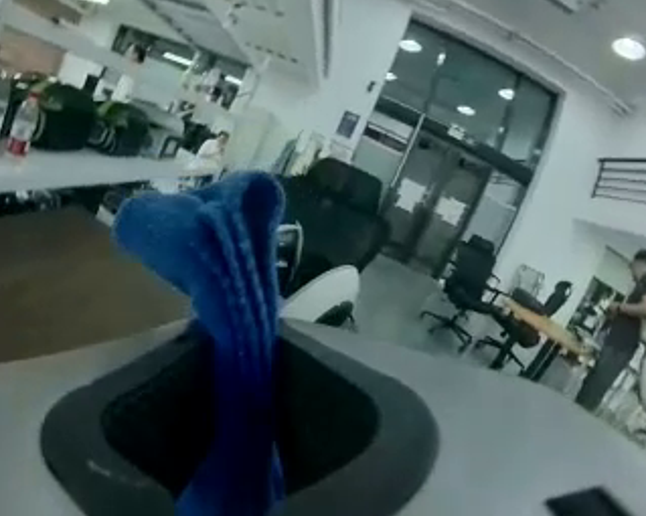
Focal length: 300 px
<question>Where along the depth axis is pixel 207,351, counting from the camera? Roughly is fine.</question>
<answer>9cm</answer>
<question>What's the camera's distance to pixel 523,73? Roughly is fine.</question>
<answer>504cm</answer>
<question>between the folded blue terry cloth located at 223,258 and pixel 474,1 which is further from camera</question>
<answer>pixel 474,1</answer>
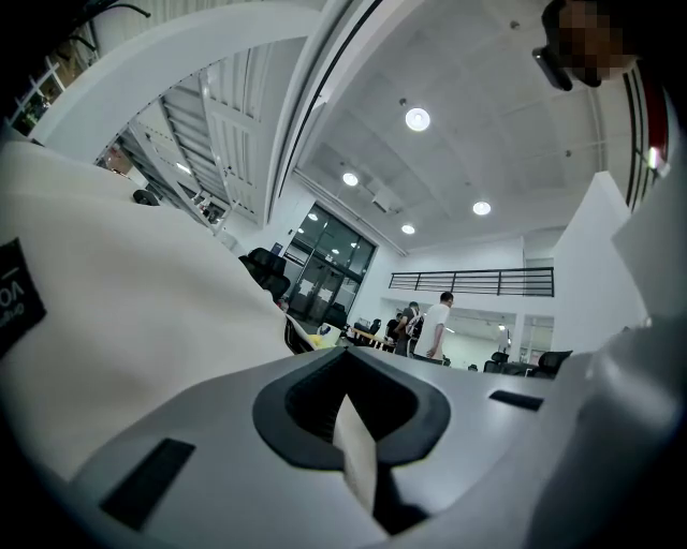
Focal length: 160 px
<question>Where along the depth axis is pixel 319,344, counting from the camera? Roughly is fine.</question>
<answer>47cm</answer>
<question>What's the camera's distance to pixel 402,296? Roughly is fine.</question>
<answer>627cm</answer>
<question>between pixel 244,147 and pixel 484,263 which is further from camera</question>
<answer>pixel 484,263</answer>
